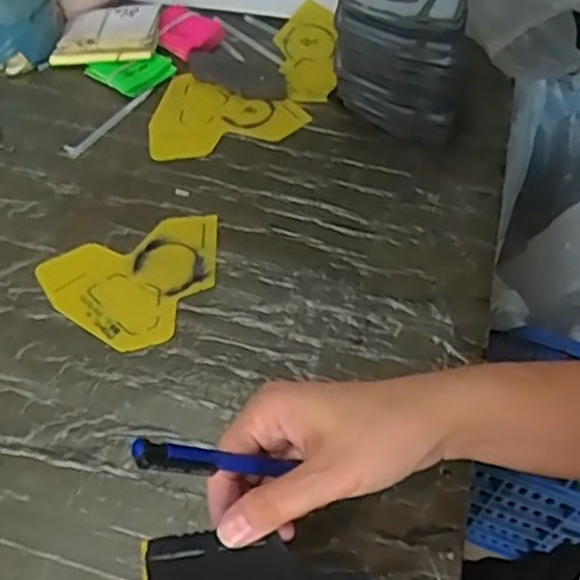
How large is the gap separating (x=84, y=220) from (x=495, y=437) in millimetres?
344

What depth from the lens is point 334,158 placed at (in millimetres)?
593

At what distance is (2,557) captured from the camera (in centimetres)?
40.0

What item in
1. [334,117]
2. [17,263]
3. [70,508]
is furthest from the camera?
[334,117]

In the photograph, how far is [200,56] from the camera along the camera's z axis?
63.6 cm

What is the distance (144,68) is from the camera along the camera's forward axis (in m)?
0.63

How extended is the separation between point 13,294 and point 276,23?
0.36 m

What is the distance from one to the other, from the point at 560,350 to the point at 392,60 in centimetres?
34.8

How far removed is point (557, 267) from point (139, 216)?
0.56 metres

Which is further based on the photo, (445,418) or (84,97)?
(84,97)

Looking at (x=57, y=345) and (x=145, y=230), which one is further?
(x=145, y=230)

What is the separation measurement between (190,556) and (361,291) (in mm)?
243

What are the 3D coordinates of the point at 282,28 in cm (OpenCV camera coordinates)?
(-0.7, -24.7, 67.7)

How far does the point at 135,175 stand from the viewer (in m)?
0.57

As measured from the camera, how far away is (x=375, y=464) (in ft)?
1.06

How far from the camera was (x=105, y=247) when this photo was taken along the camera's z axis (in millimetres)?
527

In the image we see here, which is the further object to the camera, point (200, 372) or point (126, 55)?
point (126, 55)

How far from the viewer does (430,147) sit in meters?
0.60

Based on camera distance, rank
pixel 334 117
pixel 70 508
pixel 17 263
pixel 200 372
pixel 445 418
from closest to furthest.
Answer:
pixel 445 418
pixel 70 508
pixel 200 372
pixel 17 263
pixel 334 117

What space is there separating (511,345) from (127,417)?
0.42 meters

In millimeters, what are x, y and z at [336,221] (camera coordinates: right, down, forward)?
(36, -53, 551)

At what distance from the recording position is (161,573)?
0.32m

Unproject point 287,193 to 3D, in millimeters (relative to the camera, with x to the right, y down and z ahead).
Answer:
(-2, -77, 567)
